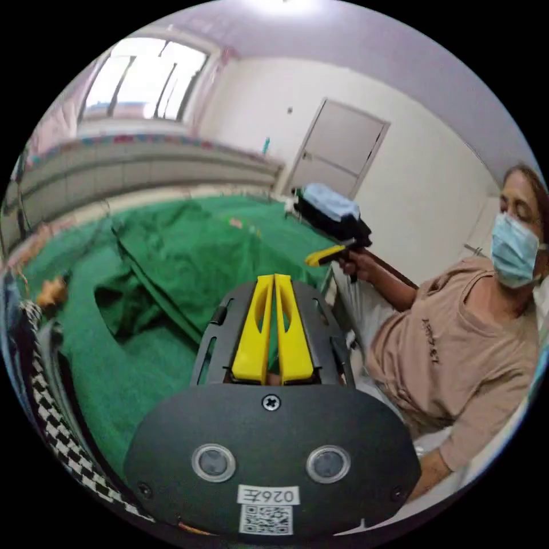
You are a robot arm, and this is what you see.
Please report the distance between the lens and the spot at (346,307).
69.5 cm
Based on this photo, what's the distance between the spot at (247,144) and the spot at (346,307)?
340.0 cm
Tell me which of the spot at (366,210) and the spot at (176,362) sits nearer to the lens.
the spot at (176,362)
Is the spot at (262,207) more distant from the camera than 40 cm? Write 1 for yes and 0 for no.
1
How far apart are the spot at (176,362) and the spot at (373,168) in real space, point to point?
311.9 cm
What depth does the camera see the spot at (373,168) at?
193.4 cm
Report the depth value at the spot at (247,144).
245.3 cm
Find the distance between the spot at (366,210) and the spot at (244,334).
294.1 cm
